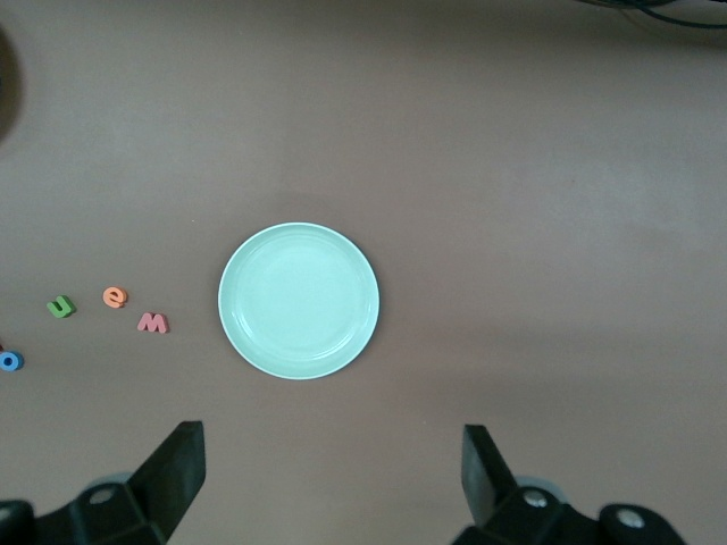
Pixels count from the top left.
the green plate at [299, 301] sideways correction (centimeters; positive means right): -7.2
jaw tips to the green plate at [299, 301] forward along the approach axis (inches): 15.9
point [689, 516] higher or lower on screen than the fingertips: lower
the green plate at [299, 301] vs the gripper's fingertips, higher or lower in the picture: higher
